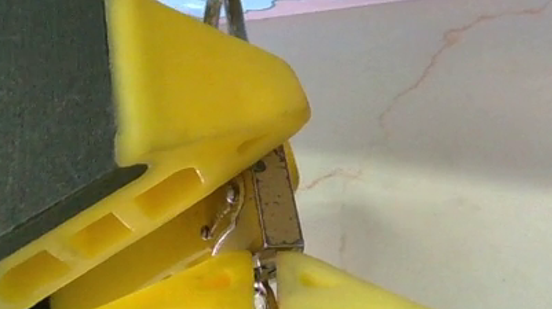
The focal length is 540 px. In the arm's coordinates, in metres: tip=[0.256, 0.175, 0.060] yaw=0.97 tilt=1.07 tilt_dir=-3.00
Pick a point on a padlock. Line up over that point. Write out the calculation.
Padlock: at (276, 198)
Where the gripper would land: (268, 278)
Offset right in the picture: about 0.003 m
Offset up in the picture: about 0.013 m
Picture right, in the arm's axes = (cos(yaw), sin(yaw)) = (cos(0.97), sin(0.97)) = (0.565, 0.825)
Picture up, in the arm's axes = (-sin(yaw), cos(yaw)) = (-0.825, 0.565)
Move = offset right * picture right + offset up * picture up = 0.003 * (0.565, 0.825) + 0.013 * (-0.825, 0.565) = (-0.009, 0.010) m
Goal = tip + move = (0.256, 0.175) + (-0.009, 0.010) = (0.247, 0.185) m
Length of the move = sqrt((-0.009)^2 + 0.010^2) = 0.013 m
Lined up to begin with (within 0.02 m)? 0.013 < 0.02, so yes
